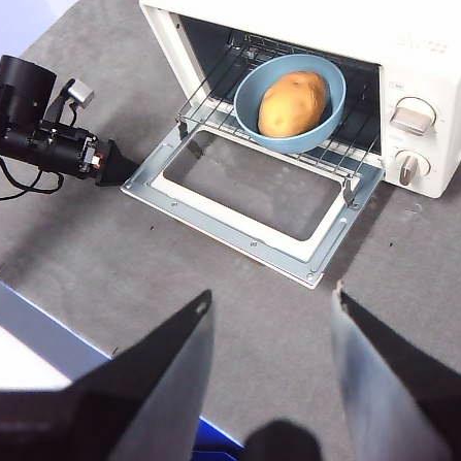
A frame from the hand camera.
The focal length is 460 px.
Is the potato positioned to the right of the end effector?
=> Yep.
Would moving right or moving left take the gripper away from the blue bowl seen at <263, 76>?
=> Right.
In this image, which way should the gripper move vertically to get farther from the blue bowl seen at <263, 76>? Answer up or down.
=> Down.
